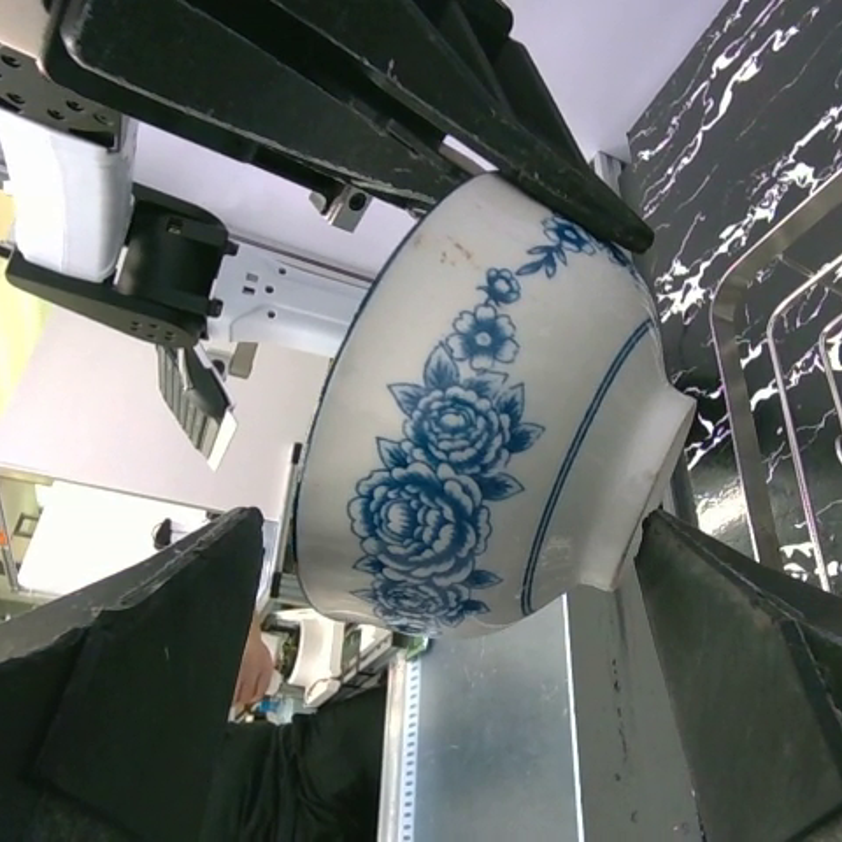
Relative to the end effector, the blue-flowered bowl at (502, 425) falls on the right.
